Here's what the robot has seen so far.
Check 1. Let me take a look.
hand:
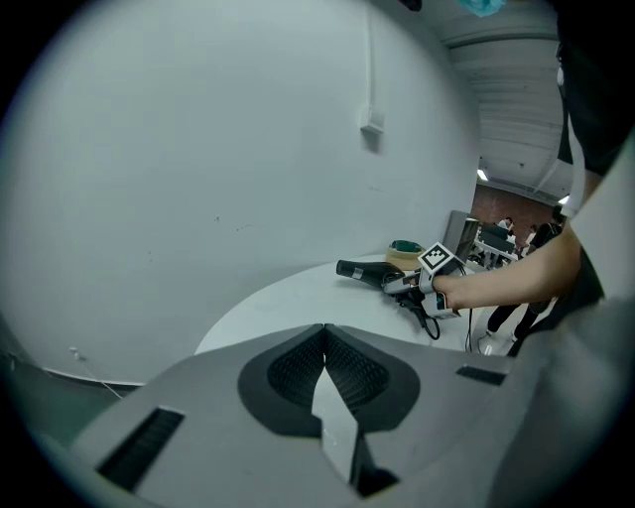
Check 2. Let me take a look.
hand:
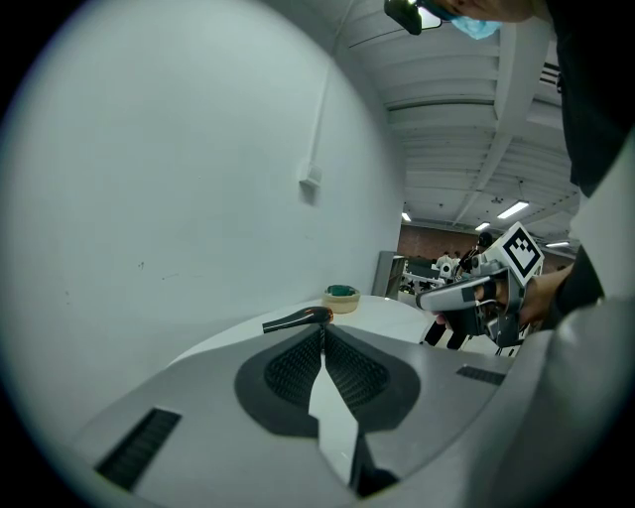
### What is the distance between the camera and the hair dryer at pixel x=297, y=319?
45 centimetres

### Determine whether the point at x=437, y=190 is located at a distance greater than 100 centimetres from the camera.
Yep

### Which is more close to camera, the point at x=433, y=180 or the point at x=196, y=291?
The point at x=196, y=291

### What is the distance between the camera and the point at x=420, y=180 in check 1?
71 centimetres

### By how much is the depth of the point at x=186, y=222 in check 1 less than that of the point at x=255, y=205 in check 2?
12 centimetres

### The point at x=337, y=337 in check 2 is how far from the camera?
9 centimetres

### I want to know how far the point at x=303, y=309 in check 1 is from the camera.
38 centimetres

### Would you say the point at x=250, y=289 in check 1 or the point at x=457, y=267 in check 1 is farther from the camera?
The point at x=250, y=289 in check 1

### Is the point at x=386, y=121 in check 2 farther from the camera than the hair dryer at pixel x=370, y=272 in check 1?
Yep

